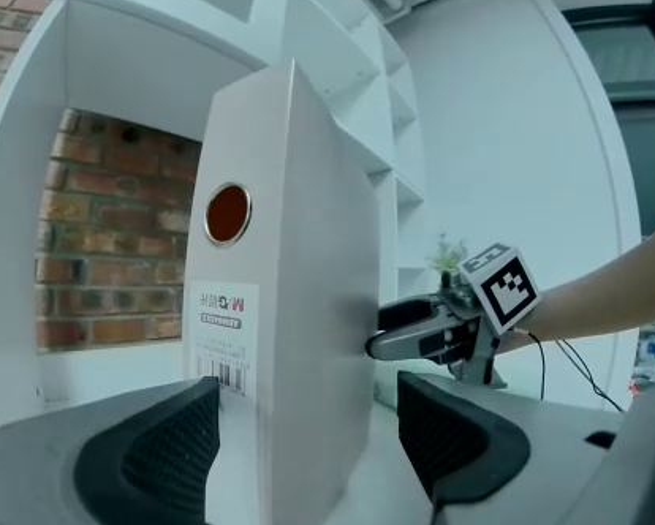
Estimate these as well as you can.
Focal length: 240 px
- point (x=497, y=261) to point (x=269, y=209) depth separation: 12.4 centimetres
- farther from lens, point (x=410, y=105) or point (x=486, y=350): point (x=410, y=105)
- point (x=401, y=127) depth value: 87.0 centimetres
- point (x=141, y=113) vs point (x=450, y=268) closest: point (x=141, y=113)
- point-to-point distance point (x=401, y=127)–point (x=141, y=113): 88.0 centimetres
